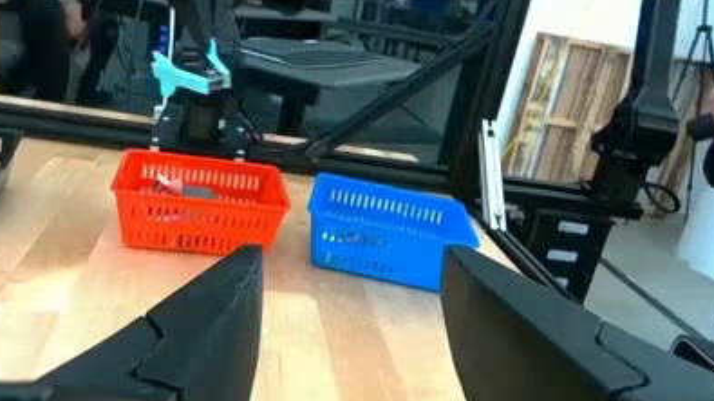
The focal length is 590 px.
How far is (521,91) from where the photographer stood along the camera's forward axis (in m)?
3.46

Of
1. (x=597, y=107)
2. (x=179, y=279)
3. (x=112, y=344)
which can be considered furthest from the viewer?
(x=597, y=107)

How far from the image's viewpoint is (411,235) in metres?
0.52

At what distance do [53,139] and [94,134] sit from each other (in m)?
0.05

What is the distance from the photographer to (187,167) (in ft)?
1.89

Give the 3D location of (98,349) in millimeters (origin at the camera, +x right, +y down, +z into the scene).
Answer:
(-30, 17, 66)

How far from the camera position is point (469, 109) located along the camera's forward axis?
0.79 metres

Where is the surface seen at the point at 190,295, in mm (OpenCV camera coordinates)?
(-24, 13, 82)

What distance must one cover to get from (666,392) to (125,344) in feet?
0.19

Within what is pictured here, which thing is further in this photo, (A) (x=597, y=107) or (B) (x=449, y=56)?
(A) (x=597, y=107)

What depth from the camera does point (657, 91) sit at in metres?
0.82

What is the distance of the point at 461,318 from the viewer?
0.318 ft

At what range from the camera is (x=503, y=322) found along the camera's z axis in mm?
83

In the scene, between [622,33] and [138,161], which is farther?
[622,33]

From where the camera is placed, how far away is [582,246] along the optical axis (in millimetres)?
890

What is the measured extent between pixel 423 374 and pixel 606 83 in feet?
11.28

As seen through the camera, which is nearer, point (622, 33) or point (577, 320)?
point (577, 320)

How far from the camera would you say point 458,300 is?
9.8 centimetres

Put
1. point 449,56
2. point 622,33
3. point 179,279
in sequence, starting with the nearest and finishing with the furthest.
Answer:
1. point 179,279
2. point 449,56
3. point 622,33

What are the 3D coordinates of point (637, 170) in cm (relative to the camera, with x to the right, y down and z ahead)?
(40.0, -4.5, 88.3)

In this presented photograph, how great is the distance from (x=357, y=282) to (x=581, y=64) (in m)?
3.25

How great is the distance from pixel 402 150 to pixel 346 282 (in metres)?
0.40

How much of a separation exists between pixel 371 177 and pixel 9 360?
52.9 cm
